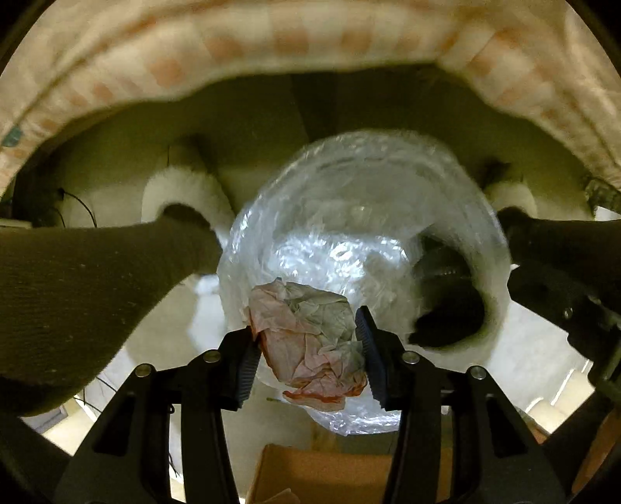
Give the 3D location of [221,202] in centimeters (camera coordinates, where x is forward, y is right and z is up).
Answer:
(28.6, -11.3, 6.4)

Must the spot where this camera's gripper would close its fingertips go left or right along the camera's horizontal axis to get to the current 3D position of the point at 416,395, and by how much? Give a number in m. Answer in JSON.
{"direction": "right", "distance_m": 0.032}

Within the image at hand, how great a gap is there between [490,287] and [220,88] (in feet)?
1.554

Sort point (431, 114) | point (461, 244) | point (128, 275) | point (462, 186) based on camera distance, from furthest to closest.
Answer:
point (431, 114) → point (461, 244) → point (462, 186) → point (128, 275)

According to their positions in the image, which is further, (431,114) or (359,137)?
(431,114)

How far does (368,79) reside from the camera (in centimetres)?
33.2

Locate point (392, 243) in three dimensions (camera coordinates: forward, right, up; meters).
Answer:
(0.312, 0.114, 0.012)

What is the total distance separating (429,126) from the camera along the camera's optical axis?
339 mm

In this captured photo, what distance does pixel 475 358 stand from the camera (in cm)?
16.8

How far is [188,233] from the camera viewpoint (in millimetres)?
247

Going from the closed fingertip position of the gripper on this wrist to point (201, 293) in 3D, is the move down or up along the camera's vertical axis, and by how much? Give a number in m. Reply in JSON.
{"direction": "down", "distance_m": 0.027}

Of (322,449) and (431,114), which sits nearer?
(322,449)

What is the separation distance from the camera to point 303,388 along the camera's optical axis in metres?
0.083

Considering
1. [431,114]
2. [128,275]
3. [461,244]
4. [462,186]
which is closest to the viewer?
[128,275]

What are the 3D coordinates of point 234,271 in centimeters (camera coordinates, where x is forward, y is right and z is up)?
(16.7, -5.4, -1.4)

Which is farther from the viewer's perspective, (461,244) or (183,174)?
(183,174)

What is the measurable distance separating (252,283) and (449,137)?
40.4cm

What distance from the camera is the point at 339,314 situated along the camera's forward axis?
0.102 m

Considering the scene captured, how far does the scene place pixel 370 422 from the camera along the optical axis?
161mm

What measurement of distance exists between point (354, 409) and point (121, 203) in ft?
1.589

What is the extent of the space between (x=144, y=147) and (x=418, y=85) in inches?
20.29

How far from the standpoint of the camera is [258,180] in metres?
0.343

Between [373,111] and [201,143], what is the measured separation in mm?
288

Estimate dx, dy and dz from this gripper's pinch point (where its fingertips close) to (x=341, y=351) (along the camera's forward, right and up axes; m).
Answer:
(-0.042, 0.013, -0.004)

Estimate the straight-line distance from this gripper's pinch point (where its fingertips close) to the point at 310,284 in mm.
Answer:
195

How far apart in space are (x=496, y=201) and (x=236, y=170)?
1.336 ft

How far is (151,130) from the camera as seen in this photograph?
324 mm
